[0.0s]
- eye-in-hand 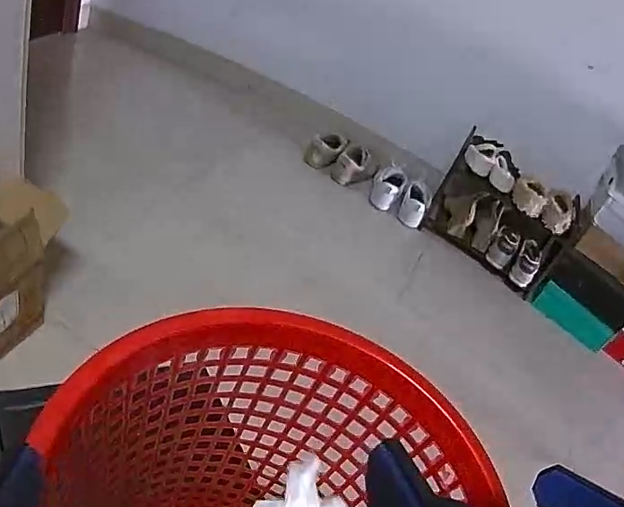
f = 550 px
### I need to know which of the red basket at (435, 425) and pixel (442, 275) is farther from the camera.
pixel (442, 275)

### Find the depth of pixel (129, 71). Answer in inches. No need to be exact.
~70 inches

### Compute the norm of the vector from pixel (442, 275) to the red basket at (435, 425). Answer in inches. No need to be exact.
~50 inches

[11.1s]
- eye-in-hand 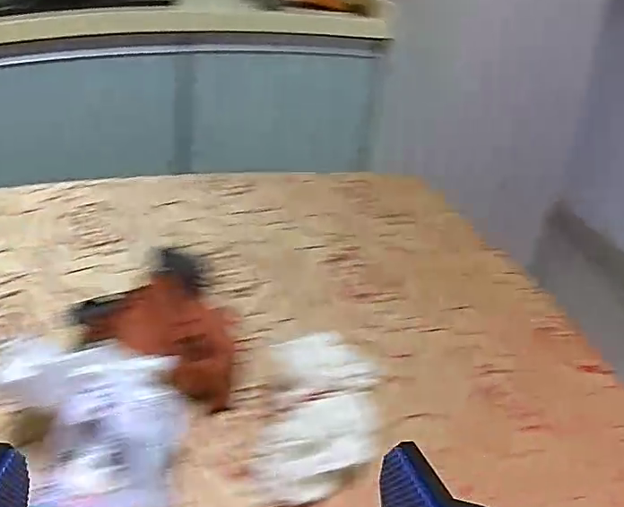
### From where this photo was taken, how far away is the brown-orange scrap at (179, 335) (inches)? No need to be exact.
~10 inches

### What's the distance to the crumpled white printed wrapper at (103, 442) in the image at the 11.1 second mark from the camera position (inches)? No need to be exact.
~8 inches

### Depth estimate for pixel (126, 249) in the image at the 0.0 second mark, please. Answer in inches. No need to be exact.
~46 inches

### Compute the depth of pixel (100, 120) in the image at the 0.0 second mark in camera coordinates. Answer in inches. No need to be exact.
~59 inches

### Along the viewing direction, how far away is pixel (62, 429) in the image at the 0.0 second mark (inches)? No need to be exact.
~7 inches

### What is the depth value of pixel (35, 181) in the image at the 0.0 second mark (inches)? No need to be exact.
~48 inches

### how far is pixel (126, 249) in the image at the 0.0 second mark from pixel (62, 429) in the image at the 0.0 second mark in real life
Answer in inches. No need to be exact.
~41 inches

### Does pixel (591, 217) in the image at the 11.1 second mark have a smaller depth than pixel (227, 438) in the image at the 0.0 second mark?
no

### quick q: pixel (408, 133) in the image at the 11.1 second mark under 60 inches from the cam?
yes

